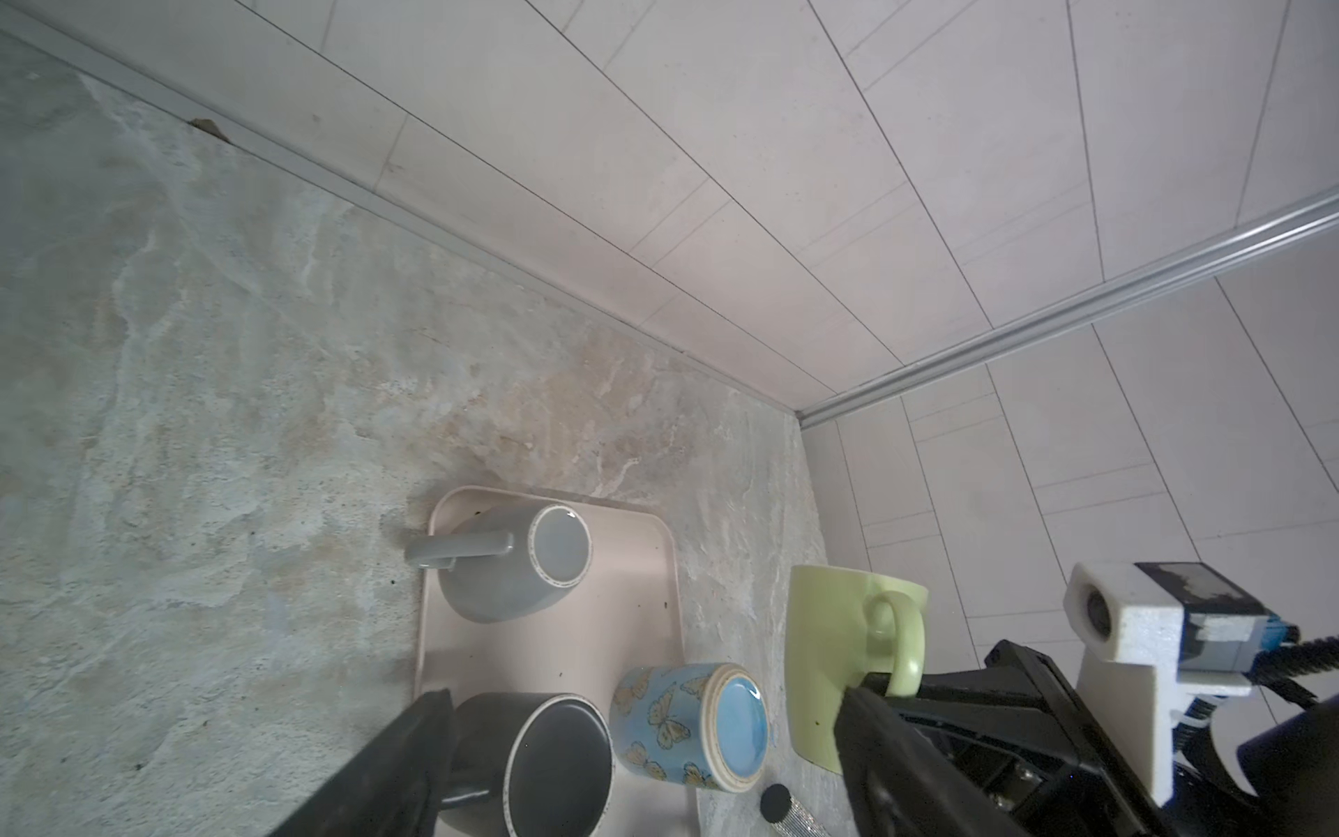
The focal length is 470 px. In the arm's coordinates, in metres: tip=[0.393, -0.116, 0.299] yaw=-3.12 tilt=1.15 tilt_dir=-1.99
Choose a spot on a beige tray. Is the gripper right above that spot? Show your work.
Beige tray: at (611, 629)
Spot straight below the gripper: (298, 724)
Offset right in the picture: about 0.234 m
Offset up in the picture: about 0.073 m
Picture right, in the arm's axes = (cos(yaw), sin(yaw)) = (cos(-3.12), sin(-3.12)) = (-1.000, -0.022)
Picture up, in the arm's axes = (-sin(yaw), cos(yaw)) = (0.022, -1.000)
Move = offset right * picture right + offset up * picture up = 0.234 * (-1.000, -0.022) + 0.073 * (0.022, -1.000) = (-0.232, -0.078) m
New position = tip + move = (0.393, -0.116) + (-0.232, -0.078) = (0.161, -0.194) m
Length of the move = sqrt((-0.232)^2 + (-0.078)^2) = 0.245 m
Lined up (within 0.02 m)? 0.245 >= 0.02, so no
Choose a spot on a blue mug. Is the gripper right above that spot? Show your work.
Blue mug: at (685, 713)
Spot straight below the gripper: (298, 724)
Offset right in the picture: about 0.236 m
Offset up in the picture: about 0.005 m
Picture right, in the arm's axes = (cos(yaw), sin(yaw)) = (cos(-3.12), sin(-3.12)) = (-1.000, -0.022)
Picture up, in the arm's axes = (-sin(yaw), cos(yaw)) = (0.022, -1.000)
Move = offset right * picture right + offset up * picture up = 0.236 * (-1.000, -0.022) + 0.005 * (0.022, -1.000) = (-0.236, -0.010) m
New position = tip + move = (0.393, -0.116) + (-0.236, -0.010) = (0.157, -0.126) m
Length of the move = sqrt((-0.236)^2 + (-0.010)^2) = 0.236 m
Lined up (within 0.02 m)? 0.236 >= 0.02, so no
